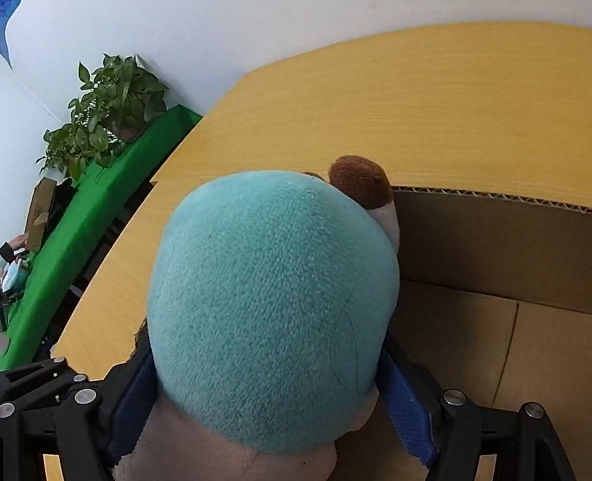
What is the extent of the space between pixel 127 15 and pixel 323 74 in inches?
26.29

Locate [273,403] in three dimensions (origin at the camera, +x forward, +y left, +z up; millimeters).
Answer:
(75, 5, -44)

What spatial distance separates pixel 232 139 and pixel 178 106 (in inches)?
24.89

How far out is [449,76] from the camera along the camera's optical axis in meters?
0.289

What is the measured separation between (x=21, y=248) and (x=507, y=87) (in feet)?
5.588

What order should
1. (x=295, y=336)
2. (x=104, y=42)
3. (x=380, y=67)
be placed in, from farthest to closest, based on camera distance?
(x=104, y=42)
(x=380, y=67)
(x=295, y=336)

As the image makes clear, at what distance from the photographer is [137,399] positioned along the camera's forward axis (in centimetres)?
7.1

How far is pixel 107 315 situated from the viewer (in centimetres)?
34.5

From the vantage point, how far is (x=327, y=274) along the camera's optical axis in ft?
0.272

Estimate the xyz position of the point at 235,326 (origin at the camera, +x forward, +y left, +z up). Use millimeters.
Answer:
(76, 15, -22)

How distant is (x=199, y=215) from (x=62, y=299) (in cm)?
91.7

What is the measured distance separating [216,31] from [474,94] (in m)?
0.619

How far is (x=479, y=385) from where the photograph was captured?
11.8cm

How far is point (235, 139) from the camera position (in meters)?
0.452

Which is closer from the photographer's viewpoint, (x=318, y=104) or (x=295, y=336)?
(x=295, y=336)

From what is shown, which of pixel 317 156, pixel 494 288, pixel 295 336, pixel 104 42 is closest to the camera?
pixel 295 336

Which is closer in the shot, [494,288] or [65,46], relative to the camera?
[494,288]

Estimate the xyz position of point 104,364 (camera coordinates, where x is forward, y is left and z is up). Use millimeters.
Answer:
(285, 219, -144)

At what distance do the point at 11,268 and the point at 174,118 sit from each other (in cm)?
91.4

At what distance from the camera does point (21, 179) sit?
1411 mm

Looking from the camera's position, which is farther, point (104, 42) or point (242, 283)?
point (104, 42)

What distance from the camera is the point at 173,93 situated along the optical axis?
0.887 m

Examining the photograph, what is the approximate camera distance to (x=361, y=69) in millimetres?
397
